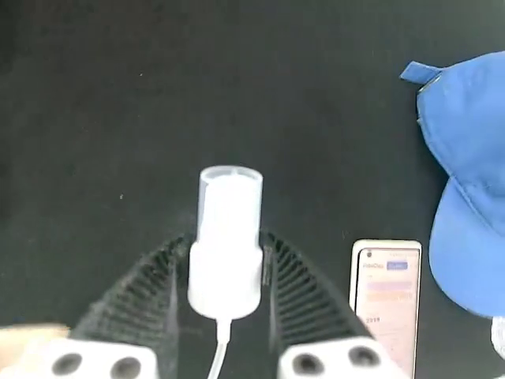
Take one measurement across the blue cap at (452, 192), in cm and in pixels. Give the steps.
True size ≈ 22.4 cm
Endpoints: (452, 65), (452, 301)
Size in the image = 301 - 65 = 236 px
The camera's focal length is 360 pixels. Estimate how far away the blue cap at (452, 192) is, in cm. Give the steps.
Distance from the camera = focal length · true size / size in the image = 360 · 22.4 / 236 = 34.2 cm
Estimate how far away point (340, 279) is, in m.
0.31
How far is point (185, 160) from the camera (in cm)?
25.6
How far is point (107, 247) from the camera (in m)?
0.24
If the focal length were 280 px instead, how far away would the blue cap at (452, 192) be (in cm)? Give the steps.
Distance from the camera = focal length · true size / size in the image = 280 · 22.4 / 236 = 26.6 cm
